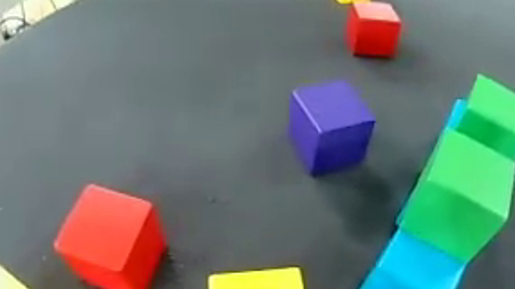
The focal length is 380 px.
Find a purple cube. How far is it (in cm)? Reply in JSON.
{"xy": [331, 121], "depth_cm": 16.6}
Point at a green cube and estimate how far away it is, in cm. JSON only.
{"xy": [456, 208], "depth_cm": 11.0}
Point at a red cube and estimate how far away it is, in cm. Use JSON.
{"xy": [374, 26], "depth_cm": 23.7}
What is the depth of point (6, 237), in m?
0.153
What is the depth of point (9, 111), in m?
0.210
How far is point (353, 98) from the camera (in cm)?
17.7
